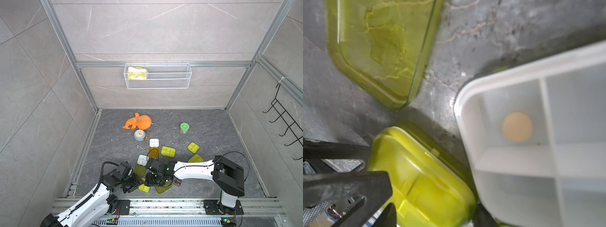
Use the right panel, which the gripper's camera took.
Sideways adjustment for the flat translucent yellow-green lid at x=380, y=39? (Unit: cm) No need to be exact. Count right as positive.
-3

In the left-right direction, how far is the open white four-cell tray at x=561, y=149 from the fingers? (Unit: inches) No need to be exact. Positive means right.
2

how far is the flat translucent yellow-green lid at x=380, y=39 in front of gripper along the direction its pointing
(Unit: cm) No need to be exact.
4

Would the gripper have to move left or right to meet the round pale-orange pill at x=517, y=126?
right

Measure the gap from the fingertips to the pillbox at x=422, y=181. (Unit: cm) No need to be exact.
2

